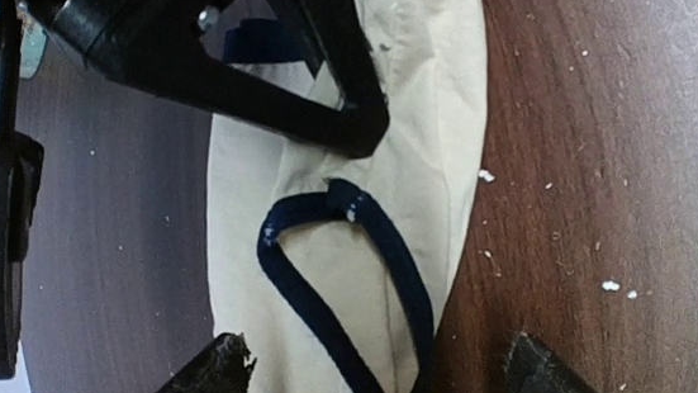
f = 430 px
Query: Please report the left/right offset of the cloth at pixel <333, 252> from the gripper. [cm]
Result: Roughly 1.2 cm left for the cloth at pixel <333, 252>.
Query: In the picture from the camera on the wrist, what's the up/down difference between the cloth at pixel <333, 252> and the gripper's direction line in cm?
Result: Move 1.2 cm up.
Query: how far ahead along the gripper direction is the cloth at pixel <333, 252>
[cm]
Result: I'd say 2.7 cm.
